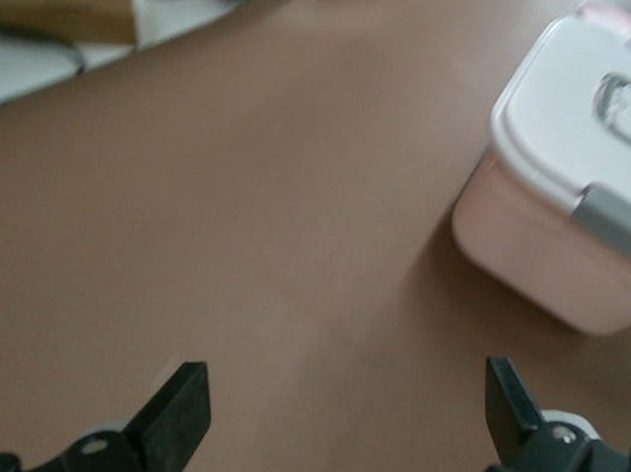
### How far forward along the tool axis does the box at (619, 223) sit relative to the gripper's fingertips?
About 15.6 cm.

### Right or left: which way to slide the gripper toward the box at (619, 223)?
Right.

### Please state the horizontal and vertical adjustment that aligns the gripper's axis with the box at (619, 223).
Right 17.3 cm, up 2.7 cm.

